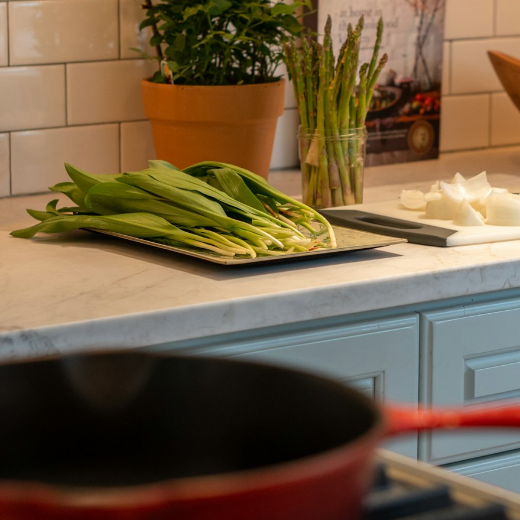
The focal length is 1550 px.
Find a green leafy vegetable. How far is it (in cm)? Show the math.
Location: (187, 210)
Endpoints: (31, 210), (329, 225)
Size in the image = √((329 − 31)² + (225 − 210)²) = 298 px
Physical size ≈ 29.4 cm
Depth = focal length × physical size ÷ size in the image = 1550 × 29.4 ÷ 298 = 152.9 cm
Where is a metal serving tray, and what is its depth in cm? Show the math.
Location: (342, 247)
Endpoints: (88, 228), (404, 241)
Size in the image = √((404 − 88)² + (241 − 228)²) = 316 px
Physical size ≈ 30.6 cm
Depth = focal length × physical size ÷ size in the image = 1550 × 30.6 ÷ 316 = 150.1 cm
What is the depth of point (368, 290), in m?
1.430
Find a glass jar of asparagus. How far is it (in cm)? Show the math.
Location: (333, 114)
Endpoints: (329, 16), (329, 206)
Size in the image = 206 − 16 = 190 px
Physical size ≈ 21.2 cm
Depth = focal length × physical size ÷ size in the image = 1550 × 21.2 ÷ 190 = 172.9 cm
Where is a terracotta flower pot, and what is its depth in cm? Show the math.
Location: (214, 122)
Endpoints: (146, 114), (275, 126)
Size in the image = √((275 − 146)² + (126 − 114)²) = 130 px
Physical size ≈ 15.0 cm
Depth = focal length × physical size ÷ size in the image = 1550 × 15.0 ÷ 130 = 178.8 cm
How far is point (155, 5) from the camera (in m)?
1.849
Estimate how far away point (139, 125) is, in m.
1.966
